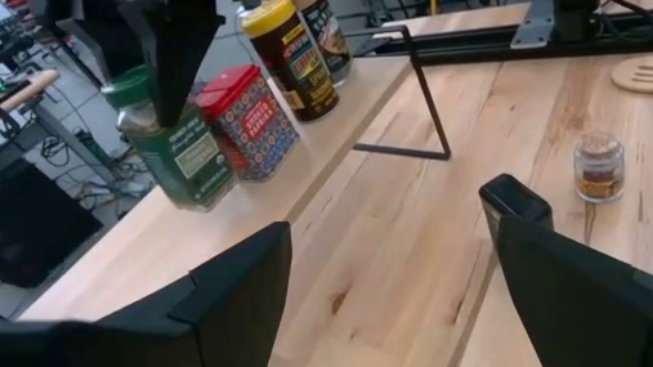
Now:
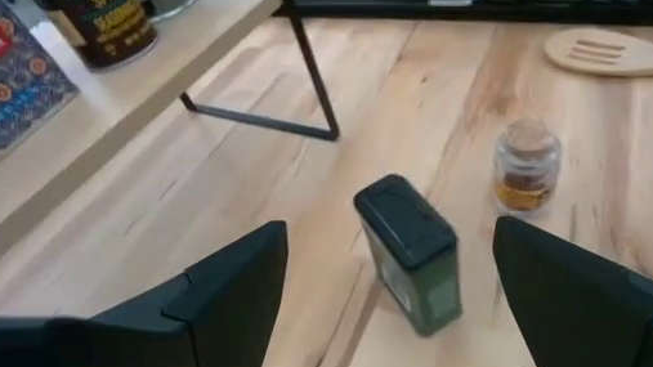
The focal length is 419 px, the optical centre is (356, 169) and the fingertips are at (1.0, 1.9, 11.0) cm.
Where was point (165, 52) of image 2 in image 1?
[347, 108]
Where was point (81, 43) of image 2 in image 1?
[301, 107]
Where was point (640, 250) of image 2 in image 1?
out of view
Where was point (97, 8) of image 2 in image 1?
[313, 86]
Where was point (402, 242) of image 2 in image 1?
[516, 213]
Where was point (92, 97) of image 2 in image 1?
[304, 139]
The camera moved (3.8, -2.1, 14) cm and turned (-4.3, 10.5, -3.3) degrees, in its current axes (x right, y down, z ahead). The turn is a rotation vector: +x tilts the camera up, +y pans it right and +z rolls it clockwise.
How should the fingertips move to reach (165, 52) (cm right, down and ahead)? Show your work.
Same point in image 1: (347, 108)
Lens distortion: small
With the camera's turn undone = (347, 108) rotated by (4.3, -10.5, 3.3) degrees = (273, 71)
Disparity in x = 273 − 165 = 108 px
Pixels from centre = 273 − 356 = -83 px
Depth = (focal length × move right − pixels from centre × move ahead) / disparity = (419 × 3.8 − (-83) × 14) / 108 = (1592.2 − (-1162)) / 108 = 2754.2 / 108 = 25.5 cm
Right of the camera = (x − centre x) × depth / focal length = (165 − 356) × 25.5 / 419 = -11.6 cm
Down from the camera = (y − centre y) × depth / focal length = (52 − 169) × 25.5 / 419 = -7.1 cm
Offset = (right, down, depth) − fingertips = (-11.6, -7.1, 25.5) − (1.0, 1.9, 11.0) = (-12.6, -9.0, 14.5) cm
Between the fingers? no
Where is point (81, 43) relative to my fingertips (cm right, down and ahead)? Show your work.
Same point in image 1: (301, 107)
Lens distortion: small
With the camera's turn undone = (301, 107) rotated by (4.3, -10.5, 3.3) degrees = (223, 65)
Disparity in x = 223 − 81 = 142 px
Pixels from centre = 223 − 356 = -133 px
Depth = (focal length × move right − pixels from centre × move ahead) / disparity = (419 × 3.8 − (-133) × 14) / 142 = (1592.2 − (-1862)) / 142 = 3454.2 / 142 = 24.3 cm
Right of the camera ≈ -16.2 cm
Down from the camera ≈ -7.4 cm
Offset = (right, down, depth) − fingertips = (-16.2, -7.4, 24.3) − (1.0, 1.9, 11.0) = (-17.2, -9.3, 13.3) cm
Between the fingers? no
